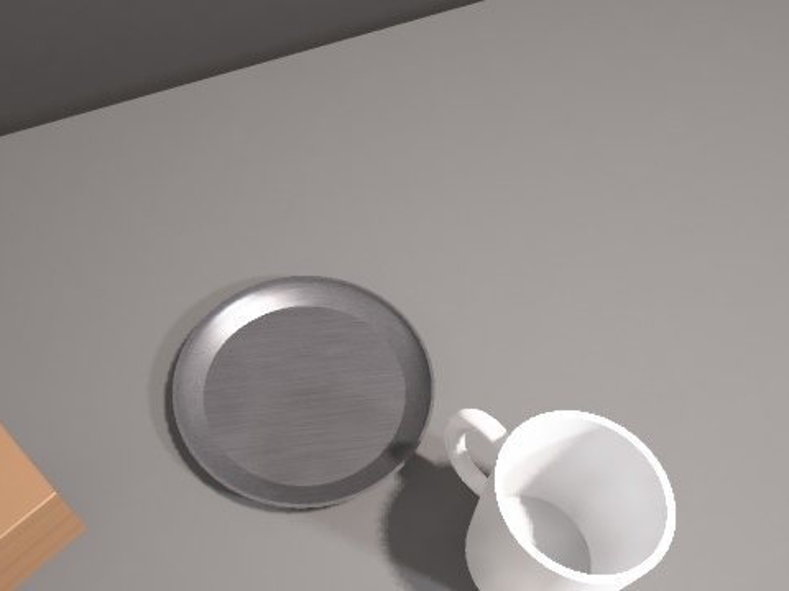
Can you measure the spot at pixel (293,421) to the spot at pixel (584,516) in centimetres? 16
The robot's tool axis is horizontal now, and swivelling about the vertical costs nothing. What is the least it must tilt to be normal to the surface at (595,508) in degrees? 2
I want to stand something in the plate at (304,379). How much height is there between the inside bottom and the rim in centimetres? 1
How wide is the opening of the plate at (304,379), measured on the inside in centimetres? 15
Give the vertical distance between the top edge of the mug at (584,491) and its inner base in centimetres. 9
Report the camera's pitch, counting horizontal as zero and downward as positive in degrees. 54
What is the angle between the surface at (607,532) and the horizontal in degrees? 88
